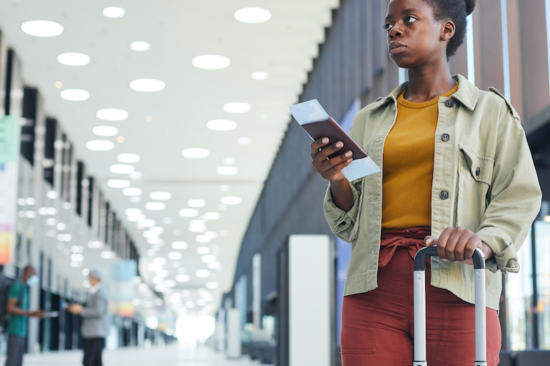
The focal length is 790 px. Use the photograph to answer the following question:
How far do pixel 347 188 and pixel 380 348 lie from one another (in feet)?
1.52

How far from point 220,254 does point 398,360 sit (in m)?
53.1

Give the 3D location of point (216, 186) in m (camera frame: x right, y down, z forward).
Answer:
(-2.37, 0.13, 32.00)

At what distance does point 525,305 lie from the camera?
9356 mm

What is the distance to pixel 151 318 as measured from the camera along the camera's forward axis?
3084 inches

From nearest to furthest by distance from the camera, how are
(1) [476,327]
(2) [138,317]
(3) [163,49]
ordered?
(1) [476,327]
(3) [163,49]
(2) [138,317]

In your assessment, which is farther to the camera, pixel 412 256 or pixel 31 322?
pixel 31 322

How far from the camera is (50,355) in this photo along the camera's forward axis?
25.6m

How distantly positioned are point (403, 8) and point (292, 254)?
331 inches

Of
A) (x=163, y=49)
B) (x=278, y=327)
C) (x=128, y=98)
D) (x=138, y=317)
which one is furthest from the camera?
(x=138, y=317)

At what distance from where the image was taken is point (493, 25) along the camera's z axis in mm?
8882

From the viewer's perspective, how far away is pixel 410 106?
2270 millimetres

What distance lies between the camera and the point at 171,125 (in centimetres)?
2357

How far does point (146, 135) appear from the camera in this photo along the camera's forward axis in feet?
81.1

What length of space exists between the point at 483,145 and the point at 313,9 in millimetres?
13906

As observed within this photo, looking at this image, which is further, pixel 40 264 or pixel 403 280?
pixel 40 264

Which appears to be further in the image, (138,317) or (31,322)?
(138,317)

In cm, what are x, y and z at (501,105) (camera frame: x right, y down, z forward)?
(64, -22, 219)

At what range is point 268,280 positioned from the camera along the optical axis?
2895cm

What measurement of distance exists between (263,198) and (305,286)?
2199 centimetres

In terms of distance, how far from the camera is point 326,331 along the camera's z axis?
10.2 metres

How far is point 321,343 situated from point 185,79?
10860 mm

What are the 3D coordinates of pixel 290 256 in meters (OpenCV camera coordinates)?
(0.20, 0.98, 10.44)
